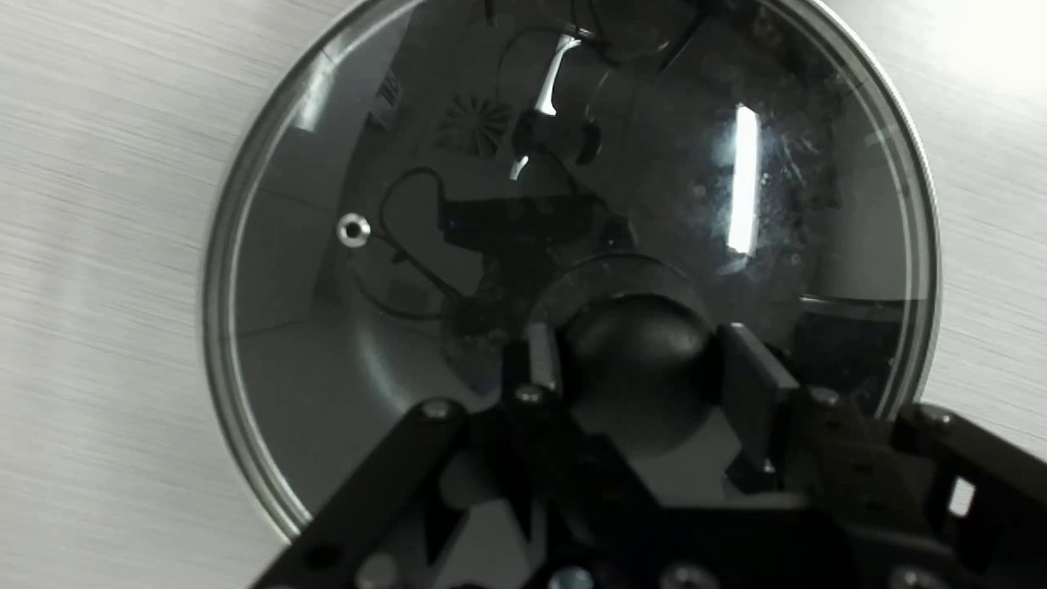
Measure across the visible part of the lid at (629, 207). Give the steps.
Physical size ≈ 25.1 cm
Endpoints: (203, 292), (919, 150)
Size in the image = √((919 − 203)² + (292 − 150)²) = 730 px
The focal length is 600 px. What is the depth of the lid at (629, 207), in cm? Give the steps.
Distance from the camera = focal length × physical size ÷ size in the image = 600 × 25.1 ÷ 730 = 20.6 cm
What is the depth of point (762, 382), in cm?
13.8
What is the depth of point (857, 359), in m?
0.219
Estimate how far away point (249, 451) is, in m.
0.205
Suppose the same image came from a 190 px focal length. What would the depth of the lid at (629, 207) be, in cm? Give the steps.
Distance from the camera = focal length × physical size ÷ size in the image = 190 × 25.1 ÷ 730 = 6.5 cm
